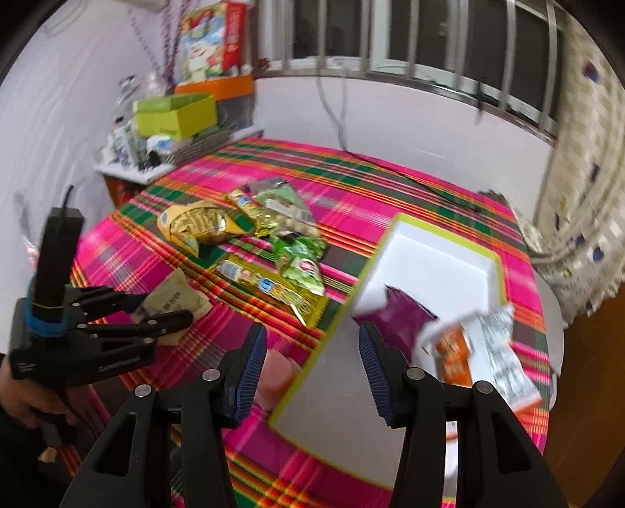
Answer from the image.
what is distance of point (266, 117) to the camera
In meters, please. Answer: 0.764 meters
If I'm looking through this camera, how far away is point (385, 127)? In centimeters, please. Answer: 60.5 centimeters
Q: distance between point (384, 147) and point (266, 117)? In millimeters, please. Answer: 453 millimeters
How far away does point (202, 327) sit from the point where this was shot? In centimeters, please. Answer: 20.8 centimeters
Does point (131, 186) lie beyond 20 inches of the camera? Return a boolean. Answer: True
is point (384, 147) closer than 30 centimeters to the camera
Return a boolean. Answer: False
